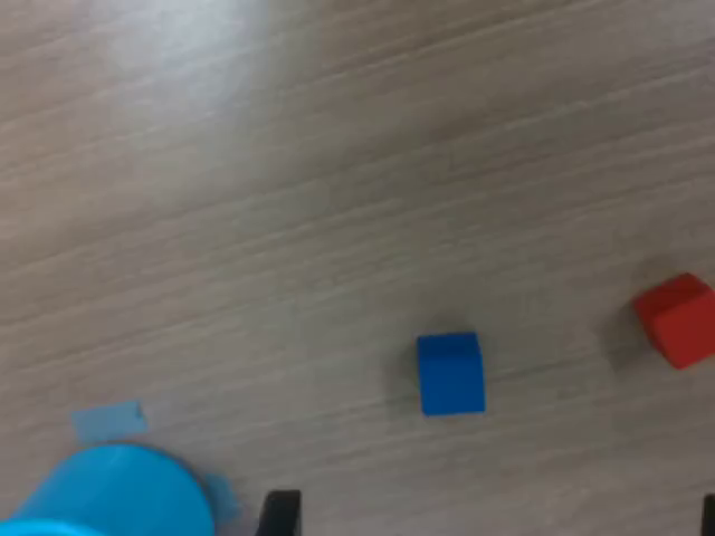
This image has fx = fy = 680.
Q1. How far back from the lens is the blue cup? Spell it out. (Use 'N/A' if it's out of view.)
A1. twenty-seven centimetres

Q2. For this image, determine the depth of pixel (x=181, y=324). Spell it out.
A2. thirty centimetres

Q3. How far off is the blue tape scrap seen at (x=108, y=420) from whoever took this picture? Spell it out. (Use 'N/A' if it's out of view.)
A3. thirty-one centimetres

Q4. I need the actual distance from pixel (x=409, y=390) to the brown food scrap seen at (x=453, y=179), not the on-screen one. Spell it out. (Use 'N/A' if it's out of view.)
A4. N/A

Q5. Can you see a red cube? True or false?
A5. true

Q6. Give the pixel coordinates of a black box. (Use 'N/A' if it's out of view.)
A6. N/A

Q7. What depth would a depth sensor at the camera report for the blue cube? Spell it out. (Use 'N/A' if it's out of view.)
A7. twenty-seven centimetres

